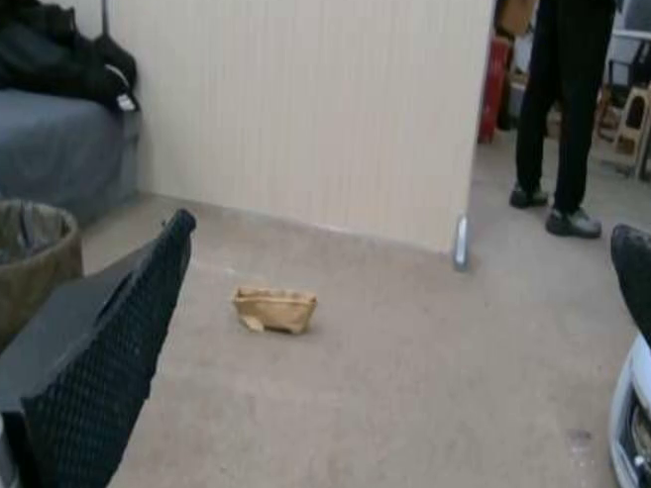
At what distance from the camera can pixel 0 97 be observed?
144.4 cm

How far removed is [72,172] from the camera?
4.723 feet

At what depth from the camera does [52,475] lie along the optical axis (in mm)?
73

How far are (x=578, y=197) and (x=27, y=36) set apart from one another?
2.204 m

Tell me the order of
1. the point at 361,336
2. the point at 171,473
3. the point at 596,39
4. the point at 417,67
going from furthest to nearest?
the point at 596,39, the point at 417,67, the point at 361,336, the point at 171,473

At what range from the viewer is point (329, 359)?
1.120m

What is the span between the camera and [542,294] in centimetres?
152.5

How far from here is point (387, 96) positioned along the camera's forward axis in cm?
165.8

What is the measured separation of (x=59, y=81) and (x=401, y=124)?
1081 mm

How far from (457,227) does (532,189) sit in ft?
2.901

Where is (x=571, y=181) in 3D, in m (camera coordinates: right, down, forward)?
(1.146, -0.218, 2.174)

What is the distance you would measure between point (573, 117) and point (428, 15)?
1000mm

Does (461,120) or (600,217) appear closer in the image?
(461,120)

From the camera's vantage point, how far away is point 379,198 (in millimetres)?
1747

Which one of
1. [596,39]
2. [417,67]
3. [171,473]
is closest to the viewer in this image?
[171,473]

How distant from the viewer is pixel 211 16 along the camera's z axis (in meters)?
1.696

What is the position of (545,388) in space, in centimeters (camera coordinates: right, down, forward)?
(51.7, 25.5, 110.0)

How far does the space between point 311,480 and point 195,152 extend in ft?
4.013

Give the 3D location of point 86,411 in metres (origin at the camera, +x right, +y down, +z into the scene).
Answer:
(-0.038, 0.020, 0.081)

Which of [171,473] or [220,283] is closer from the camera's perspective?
[171,473]

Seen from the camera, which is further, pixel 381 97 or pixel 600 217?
pixel 600 217

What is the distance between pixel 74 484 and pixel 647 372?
93.3cm

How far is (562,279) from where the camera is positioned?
1.652 m
